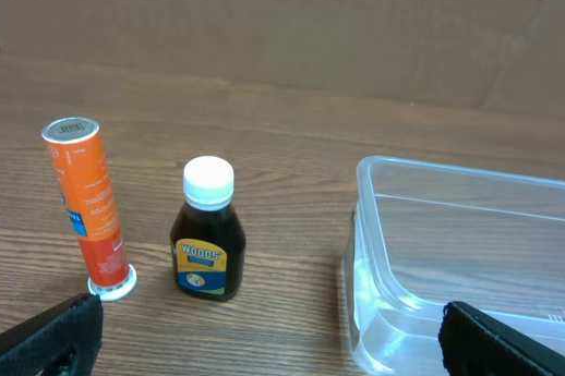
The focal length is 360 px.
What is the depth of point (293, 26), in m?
0.530
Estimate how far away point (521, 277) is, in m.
0.320
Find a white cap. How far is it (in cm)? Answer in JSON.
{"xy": [207, 170], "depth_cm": 20.8}
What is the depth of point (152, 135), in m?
0.433
